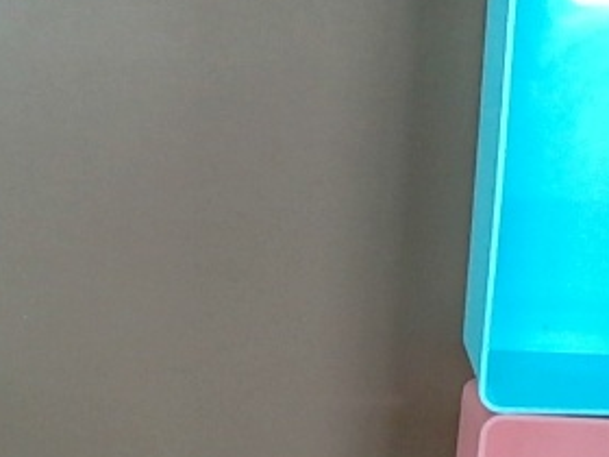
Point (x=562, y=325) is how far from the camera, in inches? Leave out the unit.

24.1

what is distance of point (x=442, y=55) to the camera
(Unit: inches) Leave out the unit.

23.0

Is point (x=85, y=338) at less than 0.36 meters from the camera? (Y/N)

N

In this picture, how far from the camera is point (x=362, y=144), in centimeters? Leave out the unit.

59.2

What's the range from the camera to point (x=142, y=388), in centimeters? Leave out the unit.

61.4

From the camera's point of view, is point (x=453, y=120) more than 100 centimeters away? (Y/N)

N

